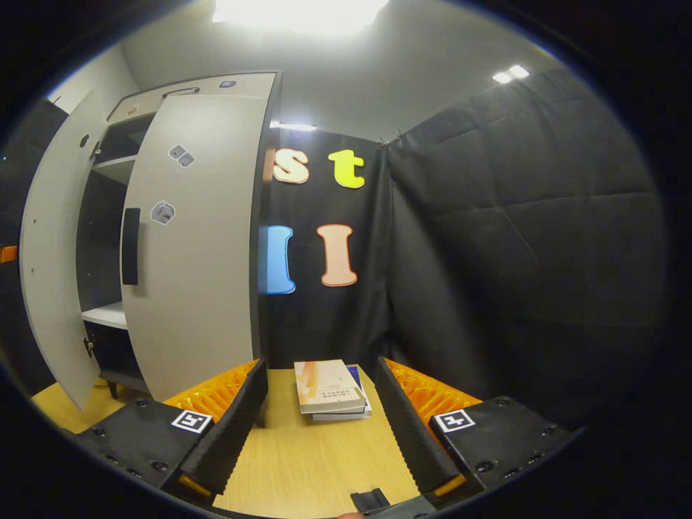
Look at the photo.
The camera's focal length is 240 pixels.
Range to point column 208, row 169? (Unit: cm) 34.5 cm.
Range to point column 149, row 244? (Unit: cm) 29.9 cm.
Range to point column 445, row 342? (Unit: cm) 80.4 cm.
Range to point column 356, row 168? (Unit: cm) 117.3 cm.
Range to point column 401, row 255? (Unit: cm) 108.5 cm.
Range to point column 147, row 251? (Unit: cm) 29.7 cm.
